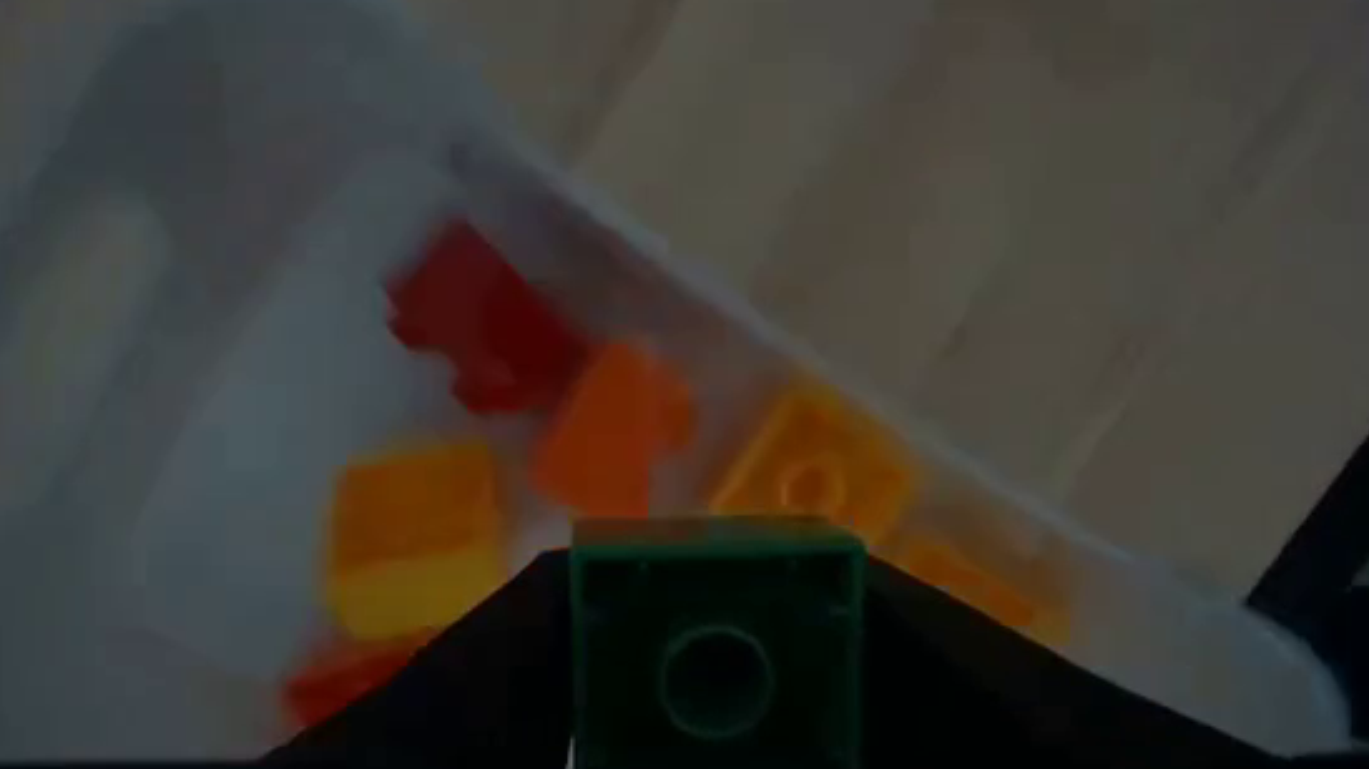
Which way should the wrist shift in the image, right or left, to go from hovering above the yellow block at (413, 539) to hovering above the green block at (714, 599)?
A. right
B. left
A.
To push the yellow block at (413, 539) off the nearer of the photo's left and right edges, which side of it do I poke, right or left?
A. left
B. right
B.
